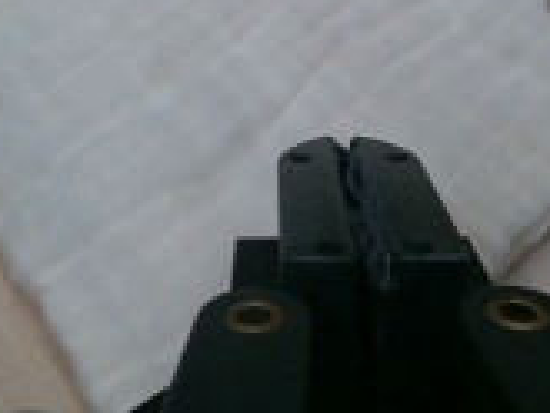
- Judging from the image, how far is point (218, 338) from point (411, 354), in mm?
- As the crow flies, point (218, 338) to point (411, 354) is 21 mm.
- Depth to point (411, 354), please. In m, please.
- From the viewpoint of this photo, point (411, 354) is 0.075 m away.
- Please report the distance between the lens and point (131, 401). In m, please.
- The camera sees point (131, 401) at a depth of 0.119 m.
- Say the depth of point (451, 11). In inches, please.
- Point (451, 11) has a depth from the camera of 5.9 in.
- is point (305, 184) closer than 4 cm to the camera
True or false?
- false
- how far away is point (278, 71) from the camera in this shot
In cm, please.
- The distance between the lens and point (278, 71) is 15.0 cm.
